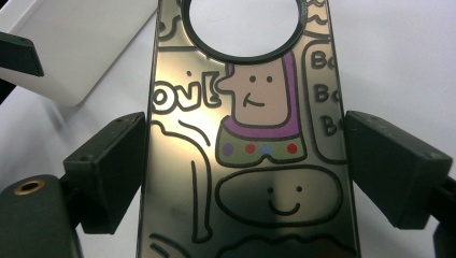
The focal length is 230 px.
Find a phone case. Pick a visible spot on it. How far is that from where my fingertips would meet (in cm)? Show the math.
Where the fingertips would meet: pixel (245, 146), depth ≈ 11.2 cm
Phone case: pixel (247, 195), depth ≈ 7.9 cm
Forward = object depth − fingertip depth = 7.9 − 11.2 = -3.3 cm
Right of the fingertips ≈ -0.2 cm
Down from the fingertips ≈ 1.4 cm
Distance = √(forward² + right² + down²) = √((-3.3)² + (-0.2)² + 1.4²) = 3.6 cm
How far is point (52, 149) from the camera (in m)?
0.284
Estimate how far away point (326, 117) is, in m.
0.082
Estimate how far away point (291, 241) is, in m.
0.078
